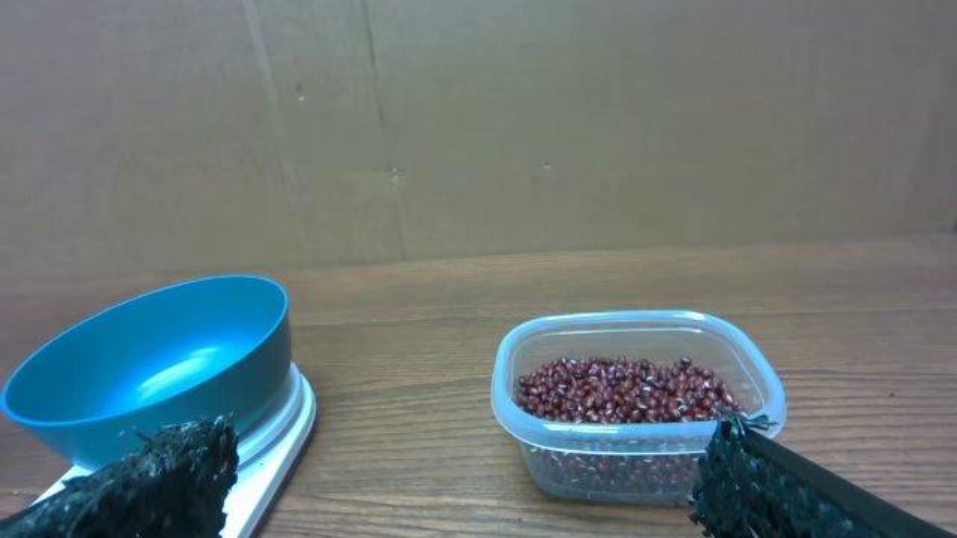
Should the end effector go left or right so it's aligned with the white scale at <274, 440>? left
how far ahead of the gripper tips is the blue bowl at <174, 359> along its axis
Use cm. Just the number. 24.9
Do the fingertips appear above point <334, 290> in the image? no
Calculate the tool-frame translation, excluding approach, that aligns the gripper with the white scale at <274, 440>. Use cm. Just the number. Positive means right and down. (-13.8, 17.4)
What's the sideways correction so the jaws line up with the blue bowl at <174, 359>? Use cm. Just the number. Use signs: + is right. -24.4
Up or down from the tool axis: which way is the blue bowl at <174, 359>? down
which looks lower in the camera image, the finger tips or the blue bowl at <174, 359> the finger tips
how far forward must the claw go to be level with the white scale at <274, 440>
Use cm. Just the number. 17.9
